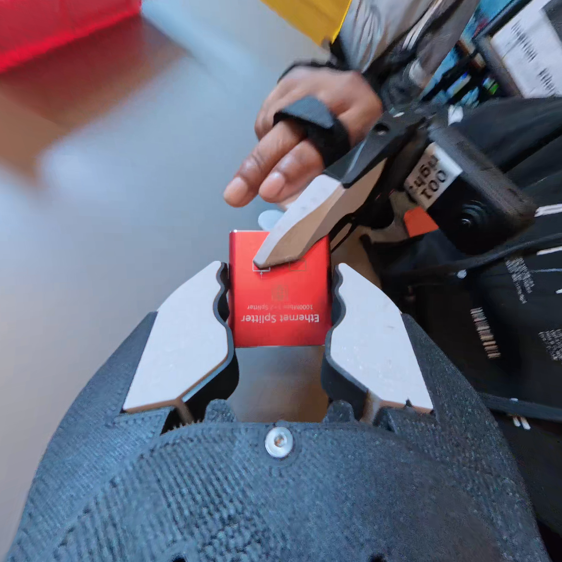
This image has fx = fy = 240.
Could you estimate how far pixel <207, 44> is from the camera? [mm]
It's about 296mm away.
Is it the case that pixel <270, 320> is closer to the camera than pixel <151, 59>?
yes
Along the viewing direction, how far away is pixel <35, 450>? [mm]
Roughly 117mm.
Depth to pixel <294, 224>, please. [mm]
Its depth is about 113mm.
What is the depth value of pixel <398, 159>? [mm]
Somewhere near 147mm.
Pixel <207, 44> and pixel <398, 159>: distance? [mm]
Around 314mm, point to point.
